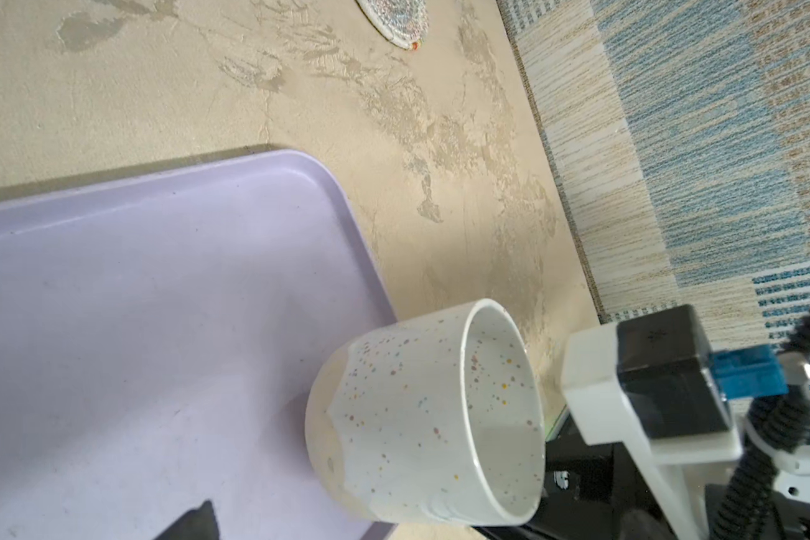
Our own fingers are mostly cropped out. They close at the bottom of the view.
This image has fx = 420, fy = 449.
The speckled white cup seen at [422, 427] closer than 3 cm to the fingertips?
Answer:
no
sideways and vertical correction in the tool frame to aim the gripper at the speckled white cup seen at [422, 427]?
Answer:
It's 0.3 cm right and 2.5 cm down.
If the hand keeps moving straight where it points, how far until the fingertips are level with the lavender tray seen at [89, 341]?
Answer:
Looks like 8.8 cm.
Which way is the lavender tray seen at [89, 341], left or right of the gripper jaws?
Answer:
Hmm, left.
